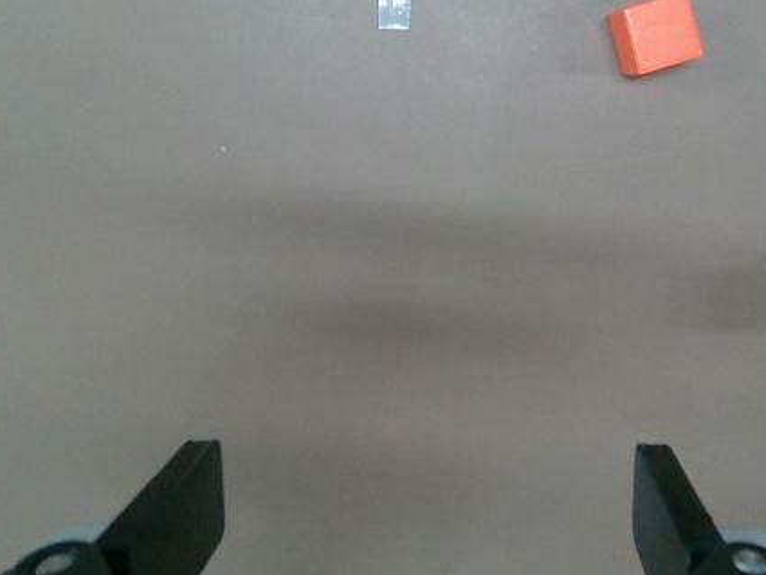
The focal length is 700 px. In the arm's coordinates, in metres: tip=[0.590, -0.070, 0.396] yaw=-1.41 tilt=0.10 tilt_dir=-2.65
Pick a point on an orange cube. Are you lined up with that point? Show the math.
Orange cube: pixel (655, 33)
Spot straight below the gripper: (445, 182)
Error right in the picture ~ 0.154 m
Error up in the picture ~ 0.114 m
Picture right, in the arm's axes = (cos(yaw), sin(yaw)) = (cos(-1.41), sin(-1.41)) = (0.160, -0.987)
Picture up, in the arm's axes = (-sin(yaw), cos(yaw)) = (0.987, 0.160)
Move = error right * picture right + error up * picture up = 0.154 * (0.160, -0.987) + 0.114 * (0.987, 0.160) = (0.137, -0.134) m
New position = tip + move = (0.590, -0.070) + (0.137, -0.134) = (0.727, -0.204) m
Distance to move = sqrt(0.137**2 + (-0.134)**2) = 0.192 m
Lined up (within 0.02 m)? 0.192 >= 0.02, so no
